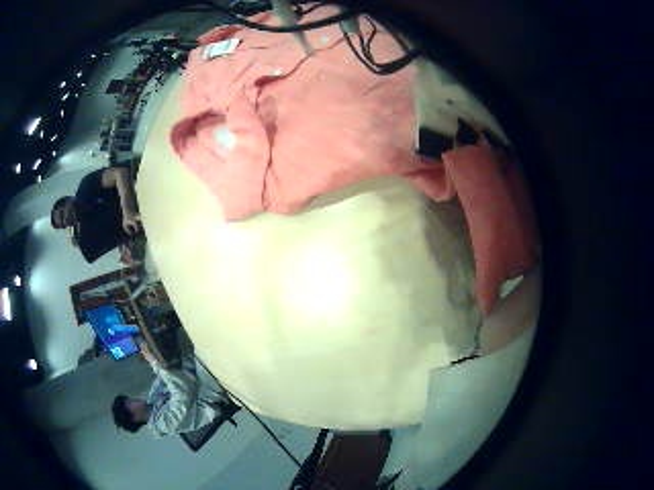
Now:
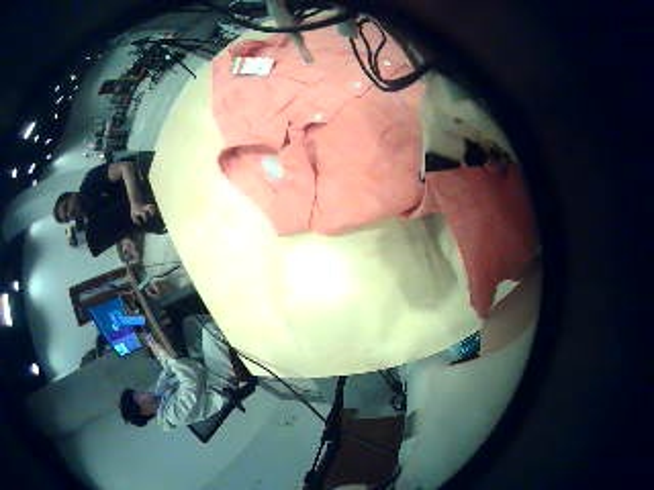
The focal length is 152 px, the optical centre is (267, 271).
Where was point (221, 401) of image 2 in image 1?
[213, 413]
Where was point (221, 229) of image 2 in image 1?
[191, 262]
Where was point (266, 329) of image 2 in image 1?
[243, 373]
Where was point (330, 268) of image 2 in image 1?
[309, 335]
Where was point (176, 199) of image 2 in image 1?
[154, 218]
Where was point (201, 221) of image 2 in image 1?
[174, 248]
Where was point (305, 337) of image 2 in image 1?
[282, 391]
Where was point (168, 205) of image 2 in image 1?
[149, 222]
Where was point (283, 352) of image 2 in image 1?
[261, 396]
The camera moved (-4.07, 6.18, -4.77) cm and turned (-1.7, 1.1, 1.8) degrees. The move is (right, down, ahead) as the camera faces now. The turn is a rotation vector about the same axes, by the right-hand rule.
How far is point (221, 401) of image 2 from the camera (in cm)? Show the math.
In image 1: (213, 413)
Lens distortion: too large to triangulate
Estimated depth ≈ 82.6 cm
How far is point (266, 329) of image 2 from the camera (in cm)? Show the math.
In image 1: (243, 373)
Lens distortion: too large to triangulate
Estimated depth ≈ 29.6 cm
